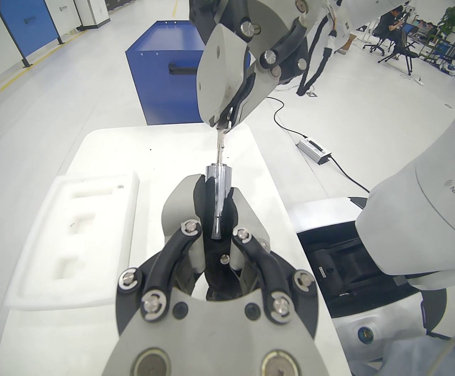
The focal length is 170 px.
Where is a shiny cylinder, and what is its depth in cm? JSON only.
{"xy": [218, 171], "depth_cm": 12.0}
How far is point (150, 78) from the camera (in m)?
0.573
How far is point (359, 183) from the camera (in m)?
1.305
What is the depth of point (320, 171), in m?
1.346
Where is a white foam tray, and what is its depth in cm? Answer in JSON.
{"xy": [75, 255], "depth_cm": 31.1}
